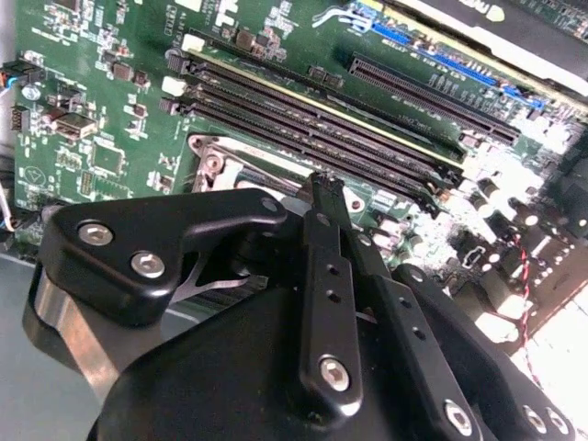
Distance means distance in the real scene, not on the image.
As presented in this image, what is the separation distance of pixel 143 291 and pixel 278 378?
0.097 feet

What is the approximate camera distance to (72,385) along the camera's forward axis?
18.8 centimetres

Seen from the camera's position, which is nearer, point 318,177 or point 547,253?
point 318,177

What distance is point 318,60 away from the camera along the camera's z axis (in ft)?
0.563

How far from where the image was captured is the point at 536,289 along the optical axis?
8.20 inches

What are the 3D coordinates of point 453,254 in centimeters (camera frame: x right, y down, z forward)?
(9.9, 2.2, 22.3)

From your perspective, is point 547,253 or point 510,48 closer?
point 510,48

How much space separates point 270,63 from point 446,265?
6.23 inches

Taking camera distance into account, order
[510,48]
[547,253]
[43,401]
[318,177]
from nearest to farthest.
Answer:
1. [510,48]
2. [318,177]
3. [43,401]
4. [547,253]

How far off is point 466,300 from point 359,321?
0.166 m

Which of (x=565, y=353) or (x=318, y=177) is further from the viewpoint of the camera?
(x=565, y=353)

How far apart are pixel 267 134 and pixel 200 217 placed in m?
0.103

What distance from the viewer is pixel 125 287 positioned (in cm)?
6.6

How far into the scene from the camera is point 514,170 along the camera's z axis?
194 mm

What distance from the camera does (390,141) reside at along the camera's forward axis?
0.597 feet

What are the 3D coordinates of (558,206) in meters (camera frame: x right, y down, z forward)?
(0.149, -0.007, 0.202)

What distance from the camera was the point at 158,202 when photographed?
0.090 m

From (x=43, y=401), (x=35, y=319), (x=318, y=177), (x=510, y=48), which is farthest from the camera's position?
(x=43, y=401)

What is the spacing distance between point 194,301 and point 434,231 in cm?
16.4

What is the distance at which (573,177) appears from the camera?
0.192m

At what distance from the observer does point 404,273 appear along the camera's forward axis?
4.67 inches

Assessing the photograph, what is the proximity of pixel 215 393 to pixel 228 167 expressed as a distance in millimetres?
148

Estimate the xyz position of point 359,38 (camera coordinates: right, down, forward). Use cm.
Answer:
(3.1, -8.3, 16.6)
